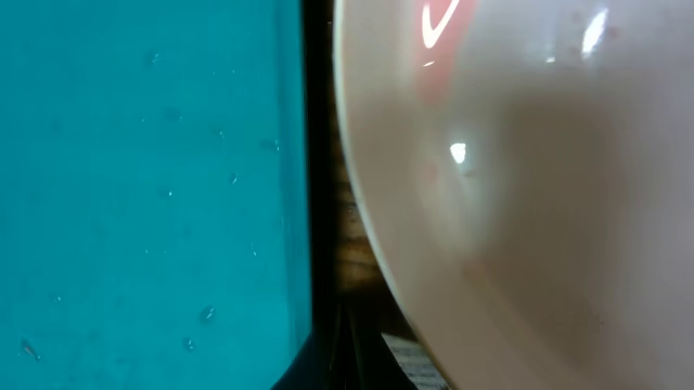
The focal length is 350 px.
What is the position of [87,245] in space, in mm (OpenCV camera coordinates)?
(-92, 18, 124)

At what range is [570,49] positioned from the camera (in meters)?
0.068

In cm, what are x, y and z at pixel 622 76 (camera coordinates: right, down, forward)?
(5.3, -2.2, 6.6)

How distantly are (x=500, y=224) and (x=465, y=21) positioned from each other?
4.4 cm

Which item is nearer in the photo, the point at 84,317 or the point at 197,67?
the point at 197,67

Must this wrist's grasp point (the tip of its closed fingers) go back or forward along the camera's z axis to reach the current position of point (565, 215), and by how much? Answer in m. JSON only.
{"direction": "back", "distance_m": 0.021}

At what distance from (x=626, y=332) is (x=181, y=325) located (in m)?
0.124

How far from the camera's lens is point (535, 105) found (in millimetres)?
72

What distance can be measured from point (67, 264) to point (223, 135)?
0.085 metres

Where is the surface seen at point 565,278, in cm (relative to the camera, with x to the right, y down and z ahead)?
(4.9, 1.9, 7.6)

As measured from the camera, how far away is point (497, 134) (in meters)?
0.076

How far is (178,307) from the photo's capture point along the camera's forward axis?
0.117 metres

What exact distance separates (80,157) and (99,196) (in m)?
0.014

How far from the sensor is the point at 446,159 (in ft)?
0.262

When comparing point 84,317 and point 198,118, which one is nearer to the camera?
point 198,118

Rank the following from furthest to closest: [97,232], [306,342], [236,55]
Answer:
[97,232] → [236,55] → [306,342]

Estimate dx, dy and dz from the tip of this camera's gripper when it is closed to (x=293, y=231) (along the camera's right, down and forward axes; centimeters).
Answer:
(-1.4, -2.4, 0.5)

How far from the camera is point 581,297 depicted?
0.249 ft

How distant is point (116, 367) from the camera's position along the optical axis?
131mm

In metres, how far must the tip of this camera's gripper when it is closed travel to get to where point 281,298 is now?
0.021

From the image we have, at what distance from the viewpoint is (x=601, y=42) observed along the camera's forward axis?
0.217 ft

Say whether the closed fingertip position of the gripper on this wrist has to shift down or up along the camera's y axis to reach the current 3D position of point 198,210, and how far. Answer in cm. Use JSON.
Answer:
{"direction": "up", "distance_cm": 3.0}

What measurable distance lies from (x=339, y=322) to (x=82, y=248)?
104 millimetres

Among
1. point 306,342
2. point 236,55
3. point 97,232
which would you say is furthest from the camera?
point 97,232

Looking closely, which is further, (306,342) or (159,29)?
(159,29)

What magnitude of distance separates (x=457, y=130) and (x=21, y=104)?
0.145 meters

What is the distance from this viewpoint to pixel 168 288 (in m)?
0.117
